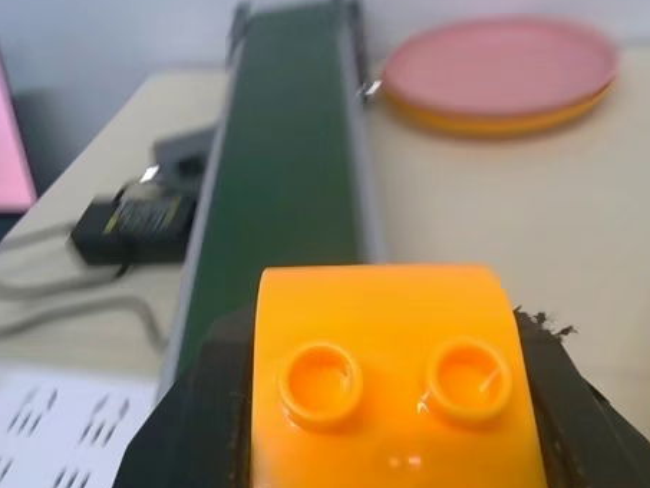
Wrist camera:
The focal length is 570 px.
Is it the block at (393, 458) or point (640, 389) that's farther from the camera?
Point (640, 389).
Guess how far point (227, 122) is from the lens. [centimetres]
About 41.9 centimetres.
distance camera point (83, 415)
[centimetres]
About 28.1 centimetres.
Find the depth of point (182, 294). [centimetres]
About 27.4 centimetres.
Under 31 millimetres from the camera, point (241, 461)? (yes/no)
no
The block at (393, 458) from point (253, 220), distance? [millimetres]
Close to 255 millimetres.
